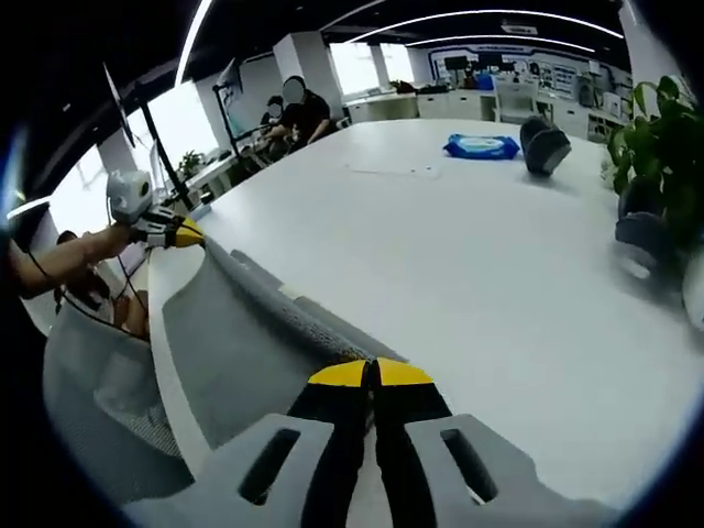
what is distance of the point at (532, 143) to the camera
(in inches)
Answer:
Maybe 11.6 in.
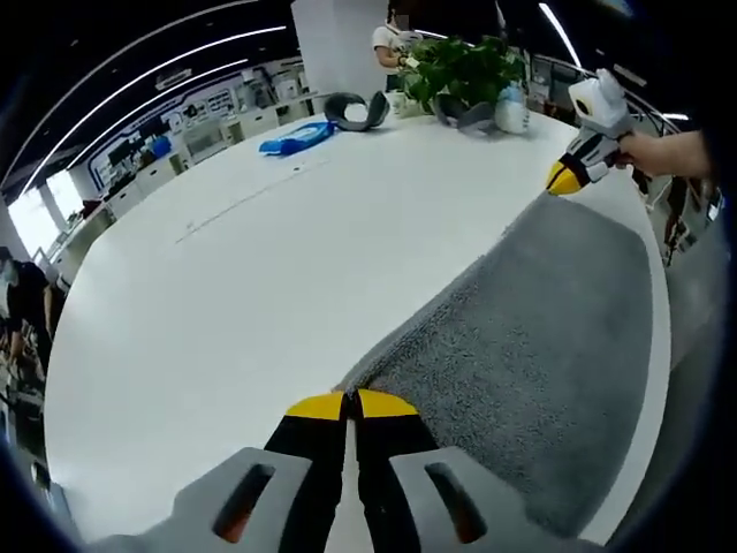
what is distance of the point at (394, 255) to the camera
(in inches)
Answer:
Maybe 8.0 in.
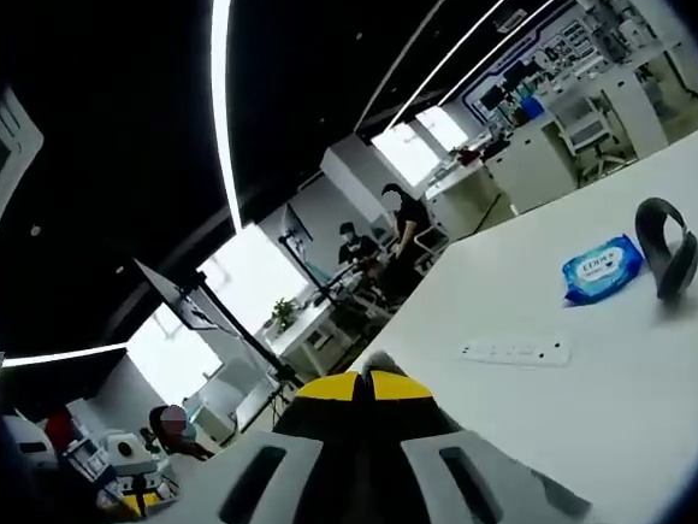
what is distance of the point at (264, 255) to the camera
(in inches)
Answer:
Maybe 182.7 in.
